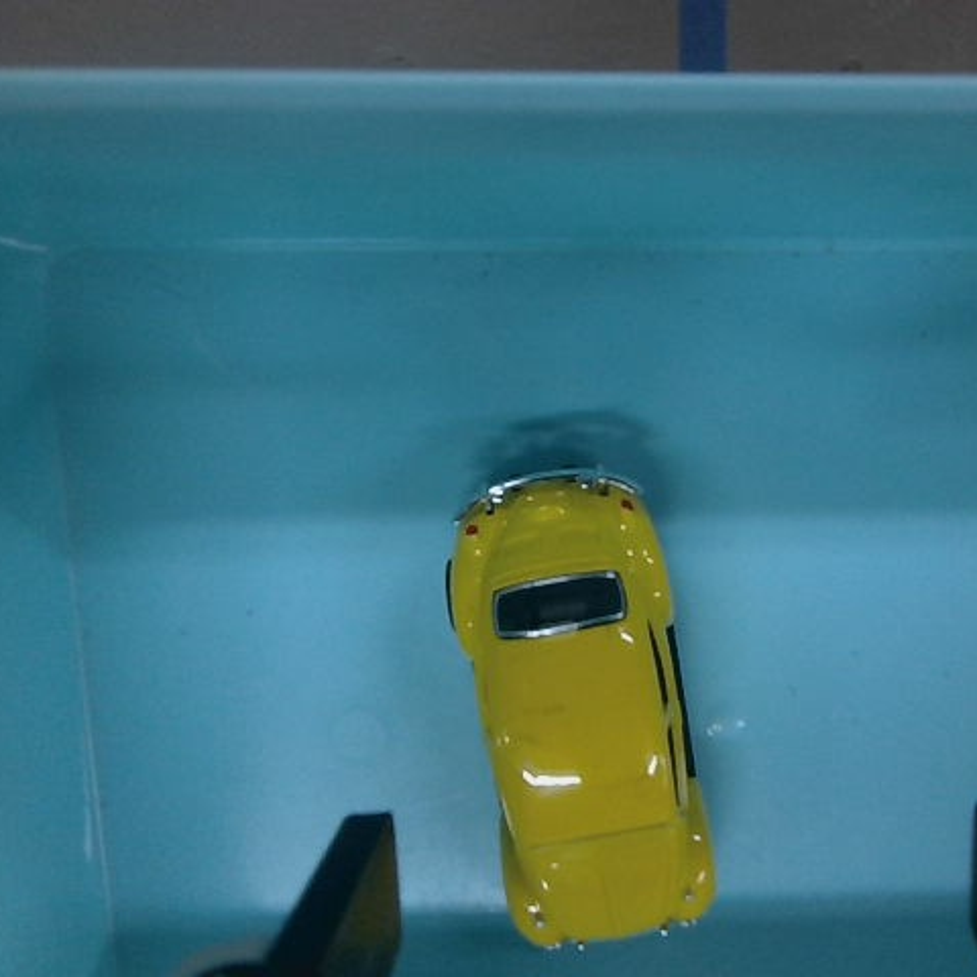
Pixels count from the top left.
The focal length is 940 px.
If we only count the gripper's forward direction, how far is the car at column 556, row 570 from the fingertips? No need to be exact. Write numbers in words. three centimetres
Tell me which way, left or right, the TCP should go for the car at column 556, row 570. left
